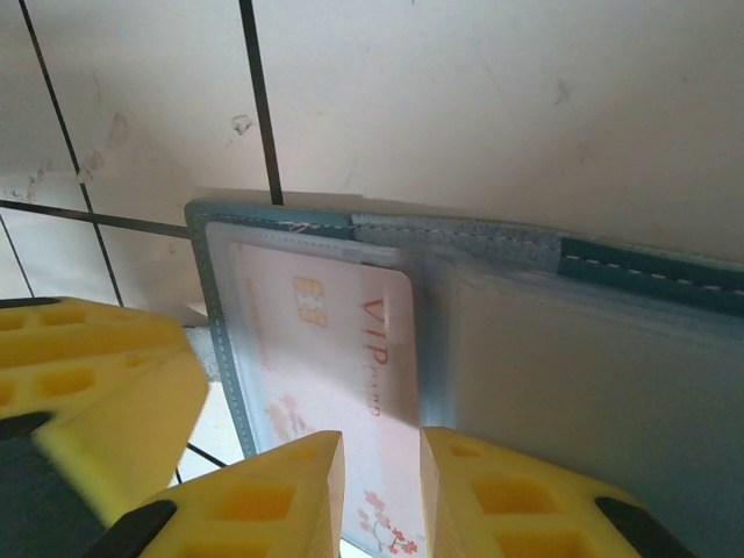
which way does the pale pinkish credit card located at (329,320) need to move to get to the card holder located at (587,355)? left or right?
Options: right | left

right

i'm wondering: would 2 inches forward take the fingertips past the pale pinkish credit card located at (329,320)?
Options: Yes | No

Yes

